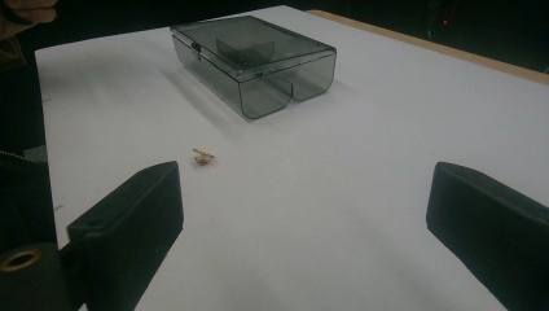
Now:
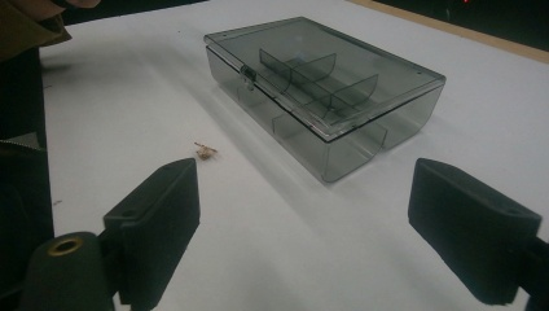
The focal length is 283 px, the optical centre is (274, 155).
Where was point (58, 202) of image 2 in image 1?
[60, 207]
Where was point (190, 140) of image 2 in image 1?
[189, 147]
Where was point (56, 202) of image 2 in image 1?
[57, 207]
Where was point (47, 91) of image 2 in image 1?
[45, 104]
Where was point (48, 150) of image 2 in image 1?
[48, 160]
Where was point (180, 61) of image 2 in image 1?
[176, 76]
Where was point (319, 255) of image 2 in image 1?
[314, 249]
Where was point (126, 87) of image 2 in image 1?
[124, 100]
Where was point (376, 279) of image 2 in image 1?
[368, 269]
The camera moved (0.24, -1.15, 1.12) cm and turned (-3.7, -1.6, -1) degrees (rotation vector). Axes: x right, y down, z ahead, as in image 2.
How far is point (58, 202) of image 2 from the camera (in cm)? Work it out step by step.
Match in image 1: (60, 207)
Lens distortion: small
Without the rotation = (60, 207) rotated by (3.7, 1.6, 1) degrees = (73, 184)
Parallax in y = 184 - 202 = -18 px
Pixels from centre = 184 - 155 = 29 px
Depth = (focal length · move down - pixels from centre · move ahead) / parallax = (283 · (-1.15) - 29 · 1.12) / (-18) = (-325.45 - 32.48) / (-18) = -357.93 / (-18) = 19.9 cm
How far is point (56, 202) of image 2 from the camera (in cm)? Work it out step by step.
Match in image 1: (57, 207)
Lens distortion: small
Without the rotation = (57, 207) rotated by (3.7, 1.6, 1) degrees = (70, 184)
Parallax in y = 184 - 202 = -18 px
Pixels from centre = 184 - 155 = 29 px
Depth = (focal length · move down - pixels from centre · move ahead) / parallax = (283 · (-1.15) - 29 · 1.12) / (-18) = (-325.45 - 32.48) / (-18) = -357.93 / (-18) = 19.9 cm
